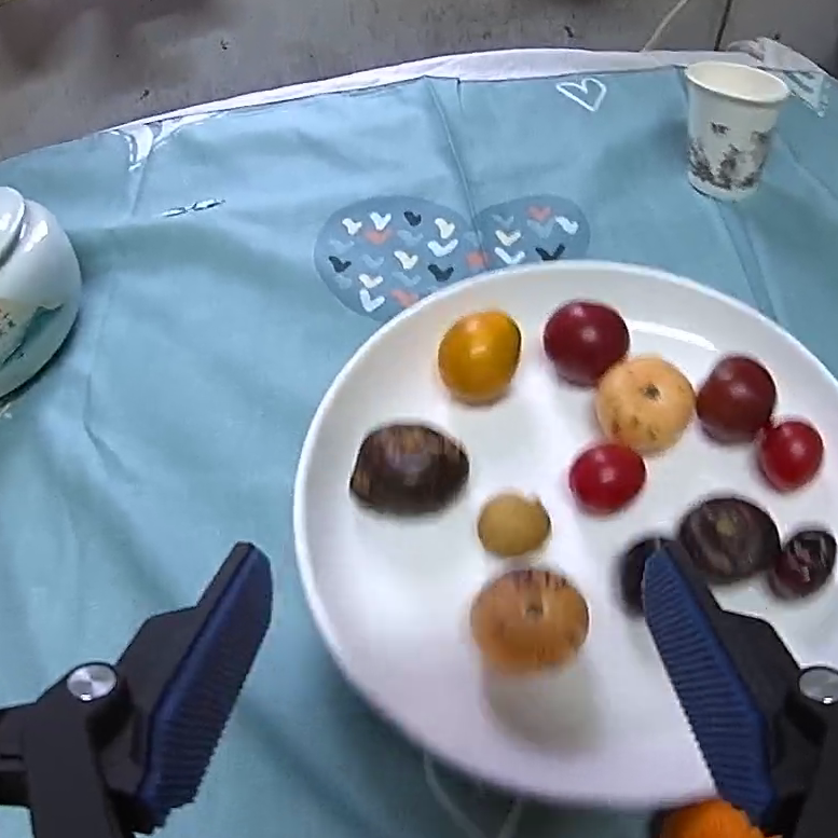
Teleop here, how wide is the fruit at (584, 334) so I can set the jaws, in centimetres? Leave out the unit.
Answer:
3.9
